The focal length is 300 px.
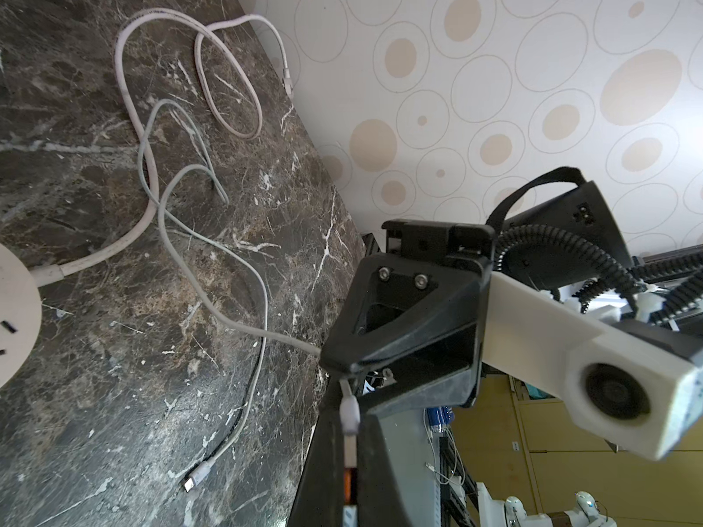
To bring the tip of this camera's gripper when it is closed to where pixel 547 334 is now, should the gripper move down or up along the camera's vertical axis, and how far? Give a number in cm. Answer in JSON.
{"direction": "up", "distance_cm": 1.9}

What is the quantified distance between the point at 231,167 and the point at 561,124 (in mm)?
588

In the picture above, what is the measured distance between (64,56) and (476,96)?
58.7 centimetres

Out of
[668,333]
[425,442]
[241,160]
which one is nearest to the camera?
[668,333]

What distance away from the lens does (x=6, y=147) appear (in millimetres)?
196

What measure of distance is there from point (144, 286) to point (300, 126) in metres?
0.43

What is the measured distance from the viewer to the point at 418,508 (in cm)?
58.8

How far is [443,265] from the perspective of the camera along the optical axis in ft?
0.52

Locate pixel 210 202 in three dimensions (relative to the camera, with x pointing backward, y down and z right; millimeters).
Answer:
(-336, -66, -162)

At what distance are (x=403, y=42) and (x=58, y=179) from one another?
0.55 meters

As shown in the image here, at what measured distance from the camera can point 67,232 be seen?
214 millimetres

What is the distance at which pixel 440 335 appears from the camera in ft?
0.44

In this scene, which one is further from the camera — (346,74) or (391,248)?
(346,74)

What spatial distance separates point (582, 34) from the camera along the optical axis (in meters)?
0.48

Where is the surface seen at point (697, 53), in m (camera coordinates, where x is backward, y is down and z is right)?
(-0.467, -0.306, 0.538)

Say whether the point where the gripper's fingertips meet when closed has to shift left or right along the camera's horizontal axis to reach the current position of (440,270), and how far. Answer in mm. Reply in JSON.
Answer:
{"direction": "right", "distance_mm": 47}

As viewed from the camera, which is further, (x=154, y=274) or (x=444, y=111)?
(x=444, y=111)

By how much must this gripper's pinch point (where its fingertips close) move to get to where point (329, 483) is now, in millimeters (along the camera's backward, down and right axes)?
(29, -4, -4)

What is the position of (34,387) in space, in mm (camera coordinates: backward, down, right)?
(-180, 72, -196)

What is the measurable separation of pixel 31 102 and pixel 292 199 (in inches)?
11.98

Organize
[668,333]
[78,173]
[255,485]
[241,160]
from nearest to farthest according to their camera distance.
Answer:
[668,333] < [78,173] < [255,485] < [241,160]

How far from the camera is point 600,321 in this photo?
0.13 metres

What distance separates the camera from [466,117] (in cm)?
58.1

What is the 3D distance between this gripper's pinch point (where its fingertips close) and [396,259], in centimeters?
9.3

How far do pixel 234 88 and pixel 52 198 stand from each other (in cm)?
29.4

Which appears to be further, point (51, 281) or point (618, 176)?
point (618, 176)

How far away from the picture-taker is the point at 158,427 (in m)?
0.23
